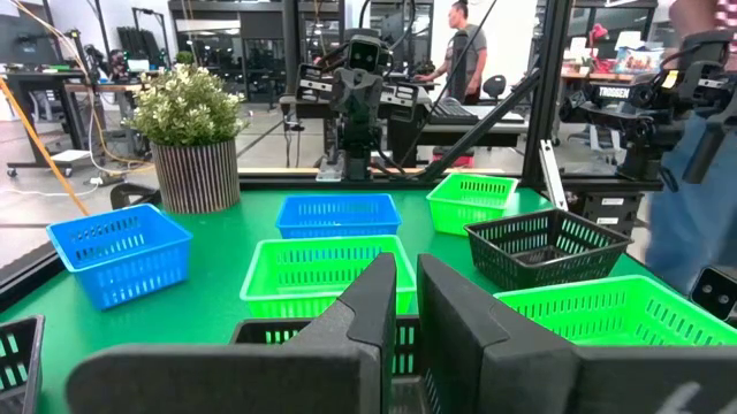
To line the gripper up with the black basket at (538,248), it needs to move 0.213 metres right.
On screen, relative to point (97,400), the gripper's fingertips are higher.
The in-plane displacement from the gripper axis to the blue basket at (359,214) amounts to 0.029 metres left and 0.138 metres down.
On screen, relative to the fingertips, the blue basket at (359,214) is higher.
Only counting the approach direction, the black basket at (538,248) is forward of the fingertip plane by 0.356 metres.
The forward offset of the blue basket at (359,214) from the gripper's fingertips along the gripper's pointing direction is 0.420 metres.
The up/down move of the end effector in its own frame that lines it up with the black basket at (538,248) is 0.164 metres down.
